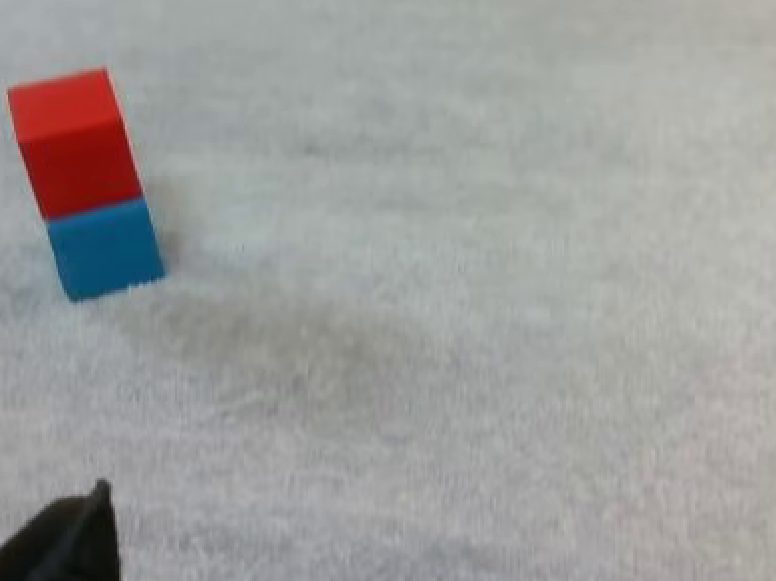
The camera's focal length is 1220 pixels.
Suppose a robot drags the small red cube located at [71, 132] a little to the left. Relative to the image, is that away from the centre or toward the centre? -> Away from the centre.
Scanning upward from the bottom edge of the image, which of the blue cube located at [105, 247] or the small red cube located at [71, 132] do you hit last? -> The small red cube.
